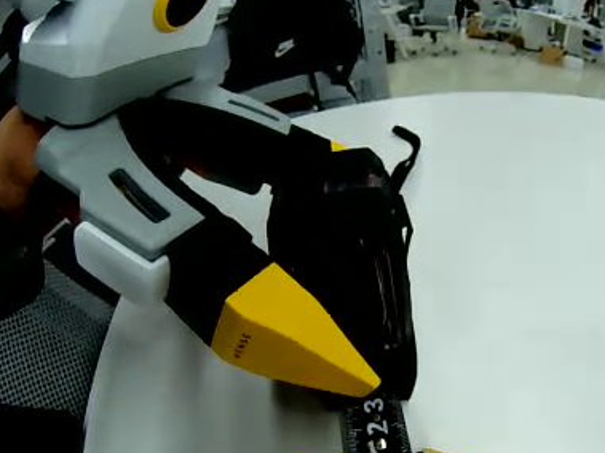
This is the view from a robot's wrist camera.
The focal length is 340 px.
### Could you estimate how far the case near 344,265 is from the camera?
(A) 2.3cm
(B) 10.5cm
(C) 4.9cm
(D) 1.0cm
B

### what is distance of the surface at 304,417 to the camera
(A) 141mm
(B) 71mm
A

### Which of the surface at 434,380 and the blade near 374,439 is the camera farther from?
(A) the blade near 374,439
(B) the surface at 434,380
B

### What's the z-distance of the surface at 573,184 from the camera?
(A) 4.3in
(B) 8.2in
B

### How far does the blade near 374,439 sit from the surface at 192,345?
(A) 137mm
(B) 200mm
A

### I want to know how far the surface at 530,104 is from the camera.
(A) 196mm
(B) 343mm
B

